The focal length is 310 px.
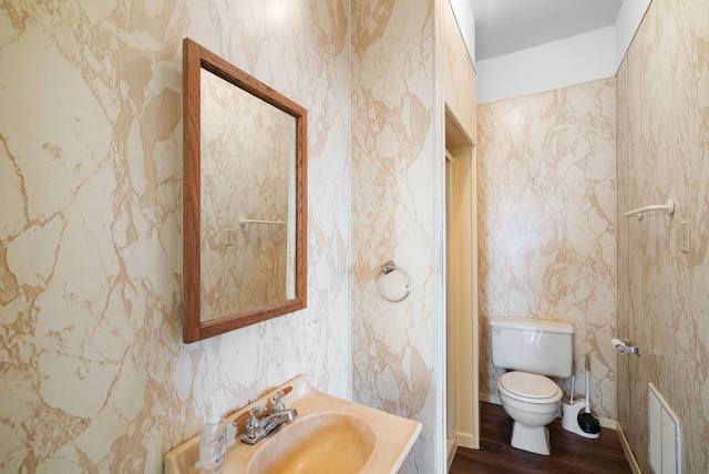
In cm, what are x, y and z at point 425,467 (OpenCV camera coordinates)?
(31, 99, 133)

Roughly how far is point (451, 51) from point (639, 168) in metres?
1.28

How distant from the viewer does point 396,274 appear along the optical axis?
1.40 metres

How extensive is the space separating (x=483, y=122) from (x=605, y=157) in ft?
3.07

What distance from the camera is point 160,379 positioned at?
725mm

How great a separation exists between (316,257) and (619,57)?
2.60m

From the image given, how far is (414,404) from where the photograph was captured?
1367 millimetres

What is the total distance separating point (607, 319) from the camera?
2.31 meters

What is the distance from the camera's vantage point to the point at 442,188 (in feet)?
4.44

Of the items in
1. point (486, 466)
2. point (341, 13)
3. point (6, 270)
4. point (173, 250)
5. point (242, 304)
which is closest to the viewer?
point (6, 270)

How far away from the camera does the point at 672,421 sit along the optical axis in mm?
1273

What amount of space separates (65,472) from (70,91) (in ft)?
2.33

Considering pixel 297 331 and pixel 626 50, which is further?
pixel 626 50

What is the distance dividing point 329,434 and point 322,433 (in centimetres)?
2

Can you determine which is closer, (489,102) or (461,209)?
(461,209)

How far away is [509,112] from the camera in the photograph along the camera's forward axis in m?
2.59

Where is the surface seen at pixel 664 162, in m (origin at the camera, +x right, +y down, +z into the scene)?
(1.44, -0.35, 1.44)

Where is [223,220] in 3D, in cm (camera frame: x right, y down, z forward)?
(-38, -5, 90)

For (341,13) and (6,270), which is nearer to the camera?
(6,270)

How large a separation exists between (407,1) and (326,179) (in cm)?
89

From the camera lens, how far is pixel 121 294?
0.66 m

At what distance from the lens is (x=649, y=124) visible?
1.62 metres

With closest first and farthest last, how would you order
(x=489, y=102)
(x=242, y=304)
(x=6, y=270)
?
(x=6, y=270), (x=242, y=304), (x=489, y=102)
